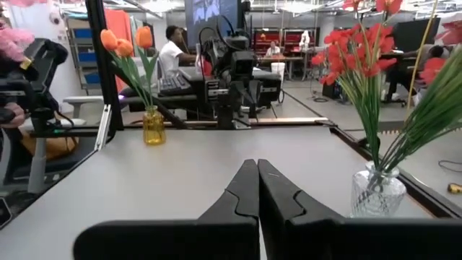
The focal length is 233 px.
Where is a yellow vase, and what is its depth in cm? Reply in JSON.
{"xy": [152, 125], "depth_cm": 70.6}
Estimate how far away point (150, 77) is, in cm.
62.1
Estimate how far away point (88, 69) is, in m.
4.38
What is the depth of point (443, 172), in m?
2.50
